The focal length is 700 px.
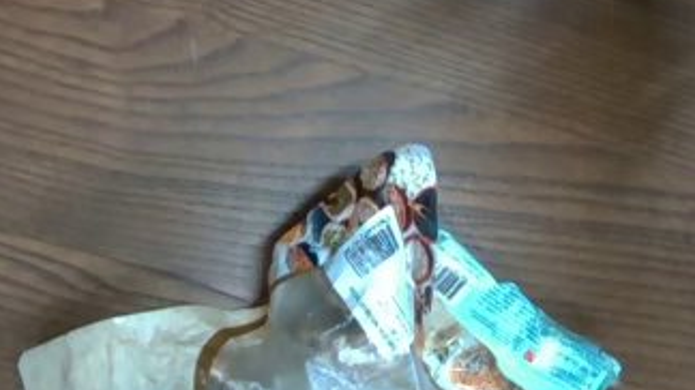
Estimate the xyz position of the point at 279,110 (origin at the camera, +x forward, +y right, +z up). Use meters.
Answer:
(0.344, -0.033, 0.041)

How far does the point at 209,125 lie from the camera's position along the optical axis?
33.6 cm

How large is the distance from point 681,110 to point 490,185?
0.119 m

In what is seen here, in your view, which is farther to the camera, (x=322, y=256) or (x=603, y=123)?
(x=603, y=123)

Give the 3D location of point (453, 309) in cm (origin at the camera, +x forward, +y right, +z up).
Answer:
(32.0, 4.8, -5.3)

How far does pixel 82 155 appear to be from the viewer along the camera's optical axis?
321mm

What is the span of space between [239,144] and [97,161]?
67 millimetres

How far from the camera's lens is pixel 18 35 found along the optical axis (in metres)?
0.324

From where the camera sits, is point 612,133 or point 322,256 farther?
point 612,133

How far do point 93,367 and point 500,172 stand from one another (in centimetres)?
21.8

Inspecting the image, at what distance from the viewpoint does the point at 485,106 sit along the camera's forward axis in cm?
36.8

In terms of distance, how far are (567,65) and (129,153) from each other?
23.0 cm

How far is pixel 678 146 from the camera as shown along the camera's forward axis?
38.8 cm

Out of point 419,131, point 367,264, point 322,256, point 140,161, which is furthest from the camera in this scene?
point 419,131

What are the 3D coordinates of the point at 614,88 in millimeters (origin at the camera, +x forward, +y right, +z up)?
(385, 142, 56)

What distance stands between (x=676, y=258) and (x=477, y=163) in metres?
0.121

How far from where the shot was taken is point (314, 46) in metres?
0.353

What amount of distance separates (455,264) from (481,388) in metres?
0.058

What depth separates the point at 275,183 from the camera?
0.338 m

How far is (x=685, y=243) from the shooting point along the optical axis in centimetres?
38.0

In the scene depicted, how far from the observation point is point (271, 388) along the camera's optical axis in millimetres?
277

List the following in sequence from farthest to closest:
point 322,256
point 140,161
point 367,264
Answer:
point 140,161 → point 322,256 → point 367,264

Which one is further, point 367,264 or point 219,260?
point 219,260
